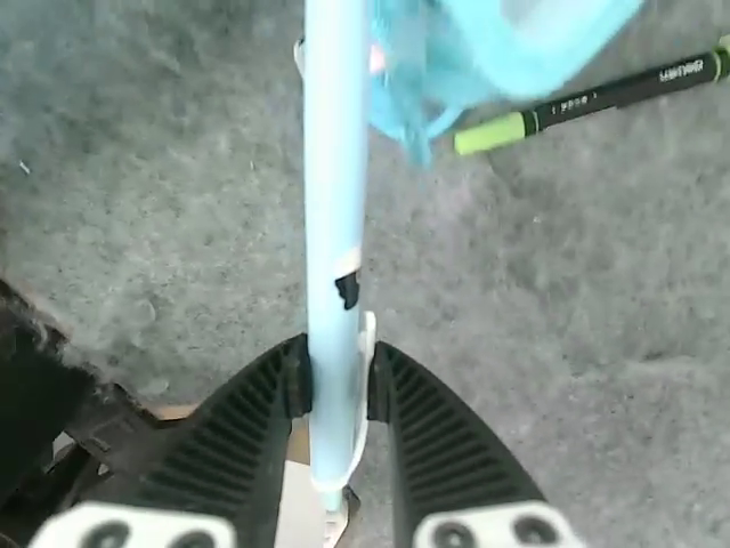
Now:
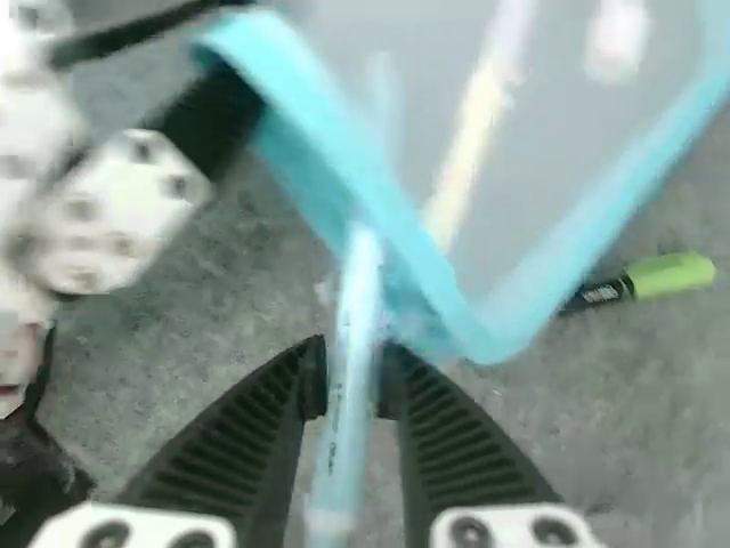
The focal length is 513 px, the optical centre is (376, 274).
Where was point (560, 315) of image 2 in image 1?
[624, 111]
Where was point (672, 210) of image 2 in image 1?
out of view
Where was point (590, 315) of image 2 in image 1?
[664, 107]
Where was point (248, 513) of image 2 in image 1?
on the gripper
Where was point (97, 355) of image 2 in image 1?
[47, 186]
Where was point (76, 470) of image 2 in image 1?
[50, 325]
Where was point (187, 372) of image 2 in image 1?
[157, 204]
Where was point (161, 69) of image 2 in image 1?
out of view
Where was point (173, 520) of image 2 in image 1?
on the gripper
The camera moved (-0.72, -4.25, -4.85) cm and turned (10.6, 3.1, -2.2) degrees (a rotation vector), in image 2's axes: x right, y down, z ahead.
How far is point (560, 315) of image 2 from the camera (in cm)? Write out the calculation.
In image 1: (624, 111)
Lens distortion: small
Without the rotation = (624, 111) rotated by (-10.6, -3.1, 2.2) degrees = (586, 222)
Shift in y = 222 - 315 = -93 px
Pixels from centre = 222 - 274 = -52 px
Depth = (focal length · move down - pixels from centre · move ahead) / shift = (513 · (-4.25) - (-52) · (-4.85)) / (-93) = (-2180.25 - 252.2) / (-93) = -2432.45 / (-93) = 26.2 cm
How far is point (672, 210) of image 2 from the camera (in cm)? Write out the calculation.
In image 1: out of view, so can't triangulate
Depth ≈ 25.6 cm
